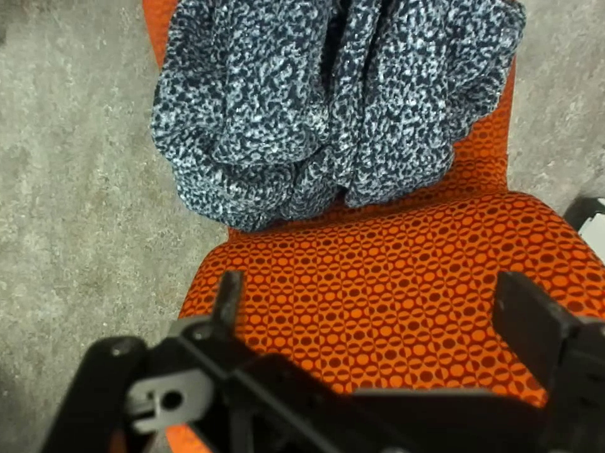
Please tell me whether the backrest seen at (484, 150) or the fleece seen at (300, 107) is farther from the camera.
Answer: the backrest
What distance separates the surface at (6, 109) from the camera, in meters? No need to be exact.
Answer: approximately 1.25 meters
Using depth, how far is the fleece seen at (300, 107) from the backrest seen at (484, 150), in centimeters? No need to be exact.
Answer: approximately 36 centimeters
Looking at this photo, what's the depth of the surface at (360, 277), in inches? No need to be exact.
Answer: approximately 23 inches
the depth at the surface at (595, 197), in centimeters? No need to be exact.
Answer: approximately 131 centimeters
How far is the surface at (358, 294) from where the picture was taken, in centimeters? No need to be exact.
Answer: approximately 56 centimeters
